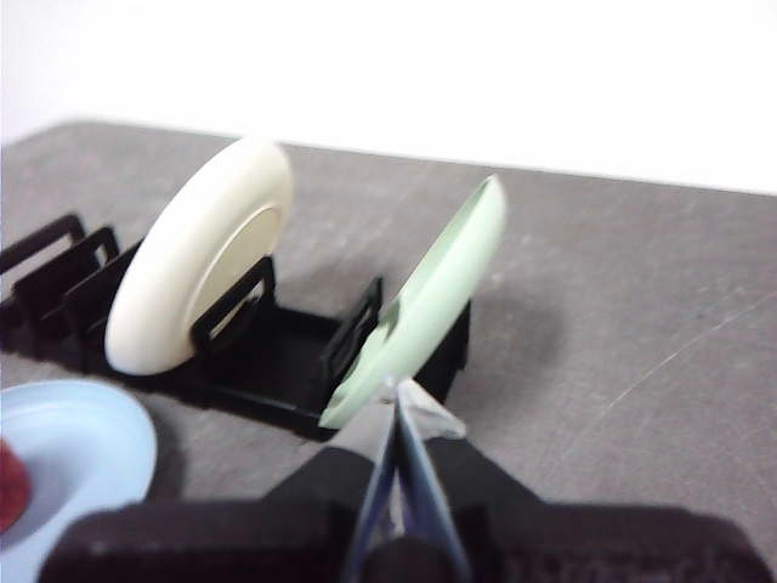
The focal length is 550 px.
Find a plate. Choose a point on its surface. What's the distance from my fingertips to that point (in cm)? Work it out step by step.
Where the fingertips would meet: pixel (397, 395), depth ≈ 13.4 cm
Plate: pixel (225, 219), depth ≈ 34.7 cm
Forward = object depth - fingertip depth = 34.7 - 13.4 = 21.3 cm
Right of the fingertips ≈ -10.9 cm
Down from the fingertips ≈ -7.1 cm
Total distance = sqrt(forward^2 + right^2 + down^2) = sqrt(21.3^2 + (-10.9)^2 + (-7.1)^2) = 25.0 cm
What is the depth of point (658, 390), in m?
0.426
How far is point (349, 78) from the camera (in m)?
0.791
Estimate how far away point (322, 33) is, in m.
0.768
